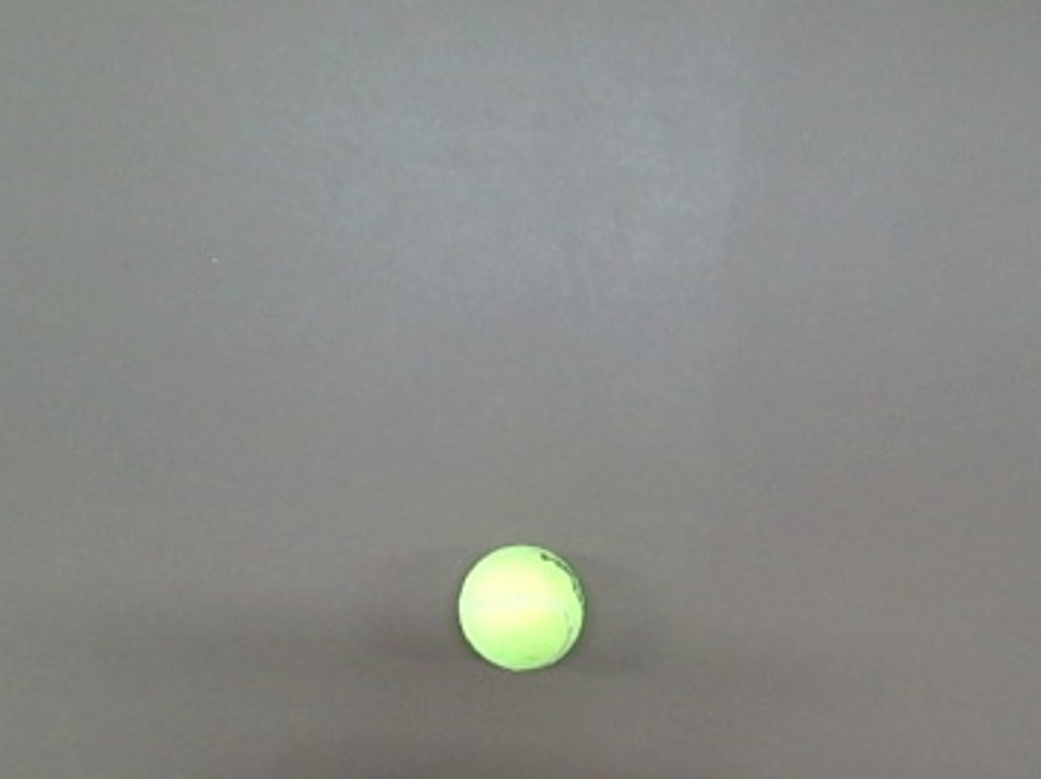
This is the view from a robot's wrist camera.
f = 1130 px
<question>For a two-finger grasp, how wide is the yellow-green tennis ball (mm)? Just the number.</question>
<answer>64</answer>
